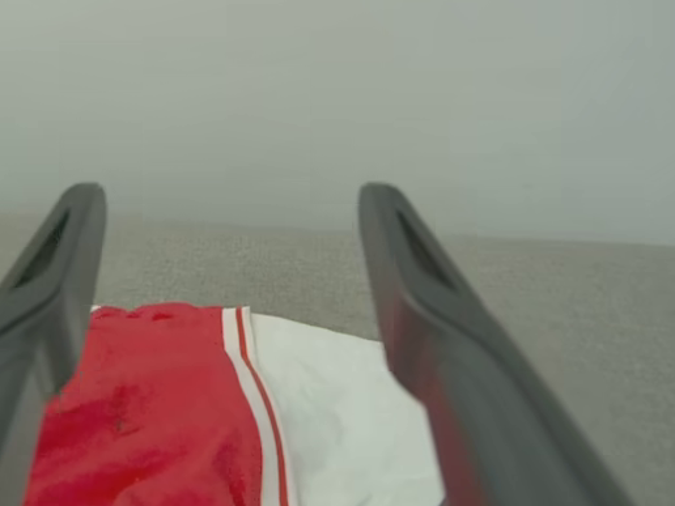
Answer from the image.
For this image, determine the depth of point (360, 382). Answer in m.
Roughly 0.340 metres.
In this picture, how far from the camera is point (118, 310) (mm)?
Roughly 364 millimetres.
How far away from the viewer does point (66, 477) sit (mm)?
Roughly 269 millimetres.
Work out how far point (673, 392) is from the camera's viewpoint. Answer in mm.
Roughly 366 millimetres.
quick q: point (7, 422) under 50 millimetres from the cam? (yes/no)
No.
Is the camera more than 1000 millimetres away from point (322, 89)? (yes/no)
No.
